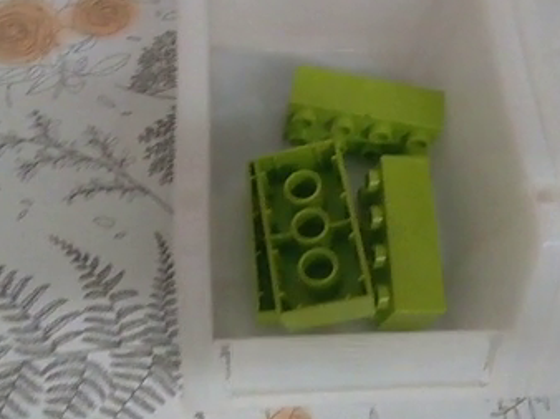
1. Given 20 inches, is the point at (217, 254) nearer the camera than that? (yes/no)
Yes.
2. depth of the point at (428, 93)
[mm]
272 millimetres.
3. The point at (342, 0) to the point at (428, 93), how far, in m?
0.055 metres.
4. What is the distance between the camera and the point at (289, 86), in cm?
30.4 centimetres.
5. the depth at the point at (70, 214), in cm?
27.1 centimetres.
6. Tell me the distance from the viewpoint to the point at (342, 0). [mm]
281 millimetres.
